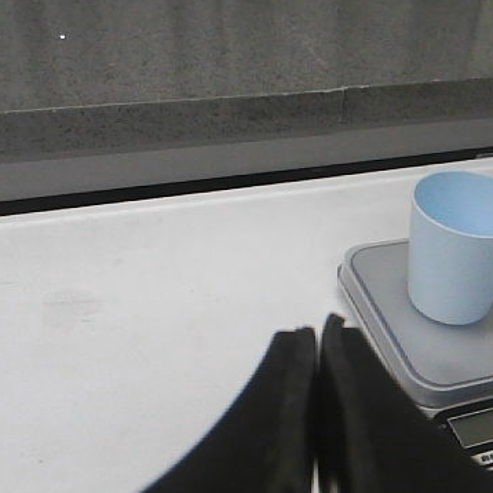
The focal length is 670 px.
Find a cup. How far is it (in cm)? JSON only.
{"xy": [470, 219], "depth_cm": 45.4}
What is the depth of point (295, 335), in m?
0.12
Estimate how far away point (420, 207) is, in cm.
43.4
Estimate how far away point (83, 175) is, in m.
0.58
